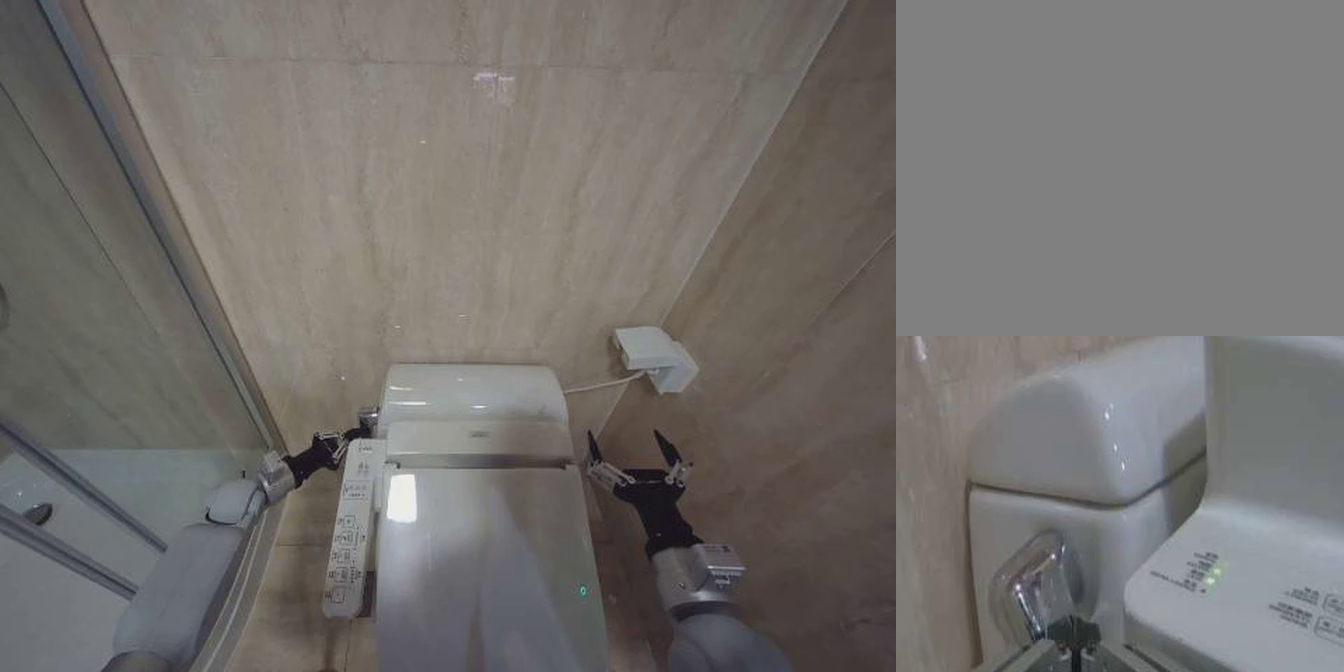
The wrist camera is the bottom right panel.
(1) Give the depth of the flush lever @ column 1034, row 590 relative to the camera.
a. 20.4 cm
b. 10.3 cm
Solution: a. 20.4 cm
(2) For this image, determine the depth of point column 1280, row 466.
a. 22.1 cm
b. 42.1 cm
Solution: a. 22.1 cm
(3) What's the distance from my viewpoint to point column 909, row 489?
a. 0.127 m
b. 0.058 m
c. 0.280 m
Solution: c. 0.280 m
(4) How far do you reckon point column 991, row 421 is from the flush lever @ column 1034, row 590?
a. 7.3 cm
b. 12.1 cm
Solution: b. 12.1 cm
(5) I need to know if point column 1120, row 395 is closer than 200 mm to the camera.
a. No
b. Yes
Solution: a. No
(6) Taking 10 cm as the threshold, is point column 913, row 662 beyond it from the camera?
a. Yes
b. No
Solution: a. Yes
